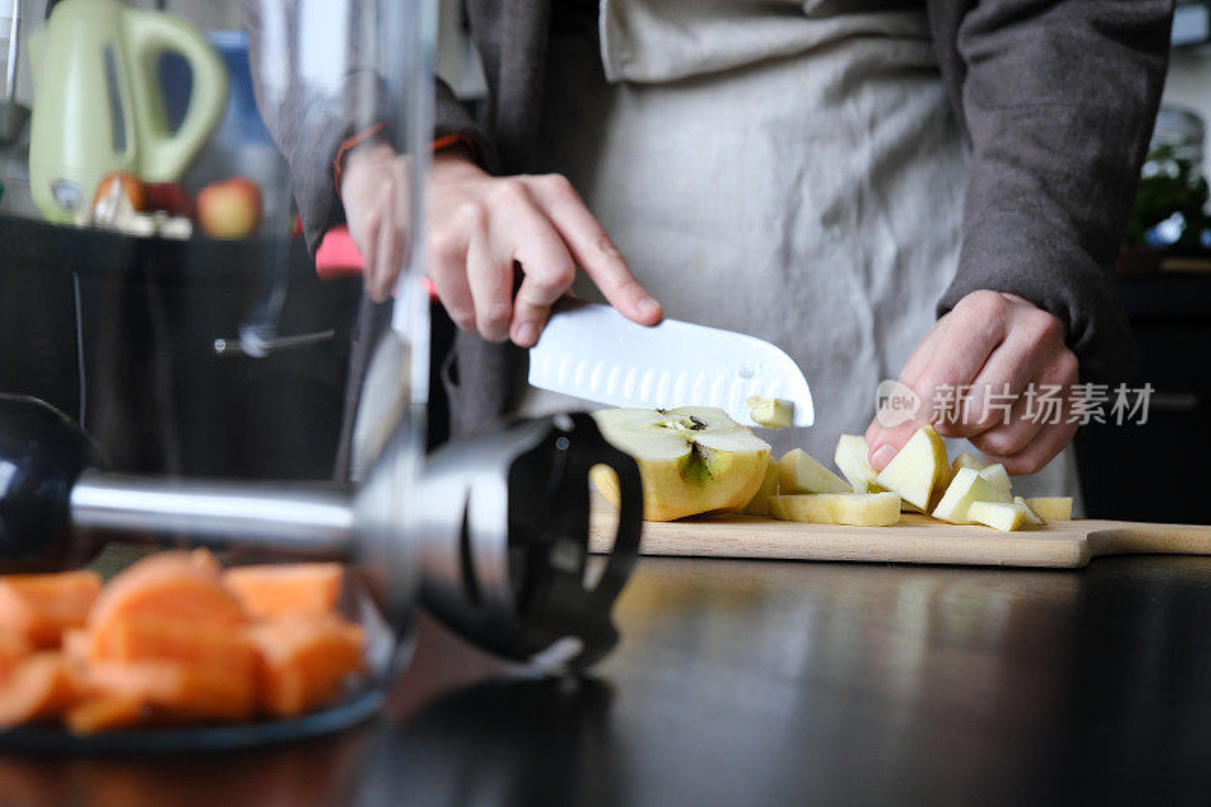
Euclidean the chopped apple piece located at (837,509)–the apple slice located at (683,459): 8 centimetres
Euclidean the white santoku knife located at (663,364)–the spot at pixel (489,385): 14 centimetres
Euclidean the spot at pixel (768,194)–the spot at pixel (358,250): 60 centimetres
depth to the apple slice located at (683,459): 81 centimetres
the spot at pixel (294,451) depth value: 51 centimetres
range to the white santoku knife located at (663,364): 94 centimetres
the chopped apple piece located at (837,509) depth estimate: 83 centimetres
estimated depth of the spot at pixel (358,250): 51 centimetres
